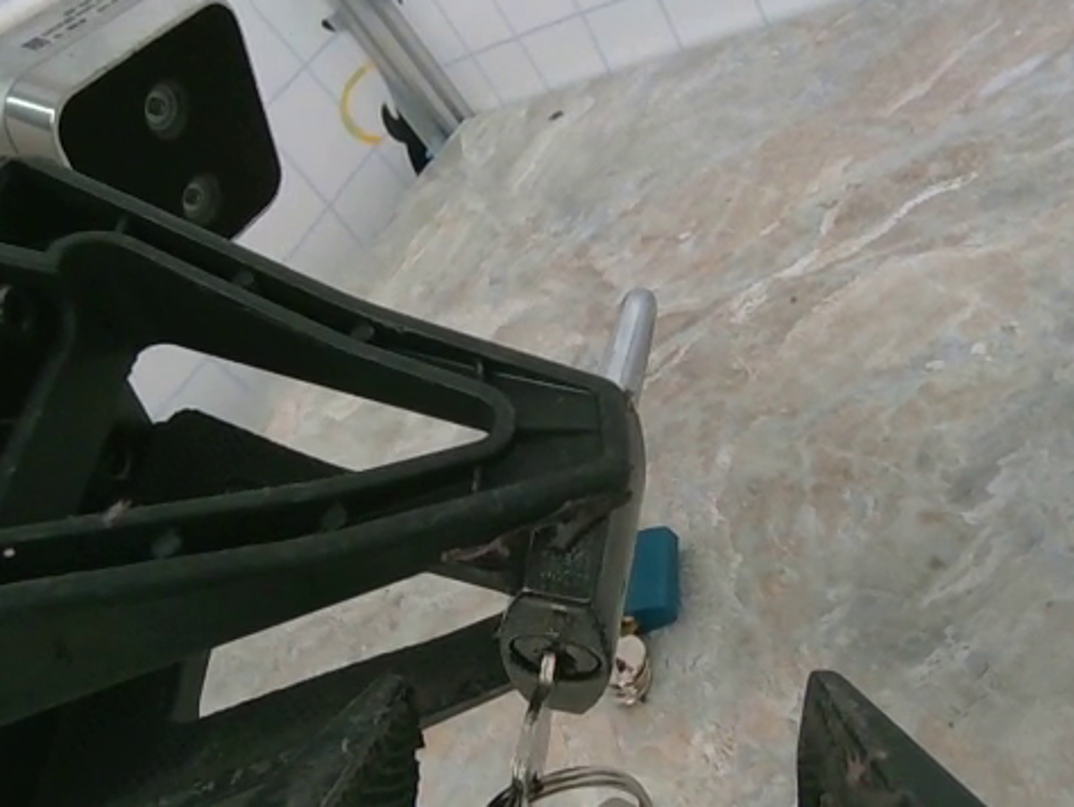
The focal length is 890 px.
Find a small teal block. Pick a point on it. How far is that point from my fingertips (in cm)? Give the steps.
Where the fingertips would meet: pixel (607, 724), depth ≈ 9.5 cm
Small teal block: pixel (653, 601), depth ≈ 30.5 cm
Forward = object depth - fingertip depth = 30.5 - 9.5 = 21.0 cm
Right of the fingertips ≈ 2.0 cm
Down from the fingertips ≈ 3.5 cm
Total distance = √(forward² + right² + down²) = √(21.0² + 2.0² + 3.5²) = 21.4 cm
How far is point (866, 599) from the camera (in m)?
0.277
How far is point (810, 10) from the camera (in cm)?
58.2
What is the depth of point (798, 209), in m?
0.434
